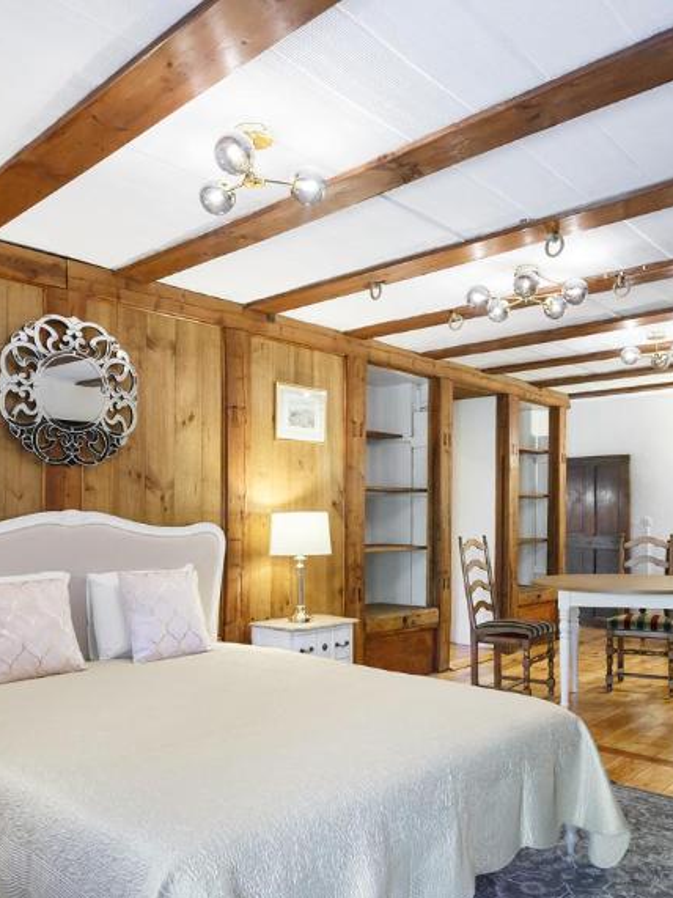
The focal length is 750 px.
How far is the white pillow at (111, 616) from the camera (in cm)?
340.6
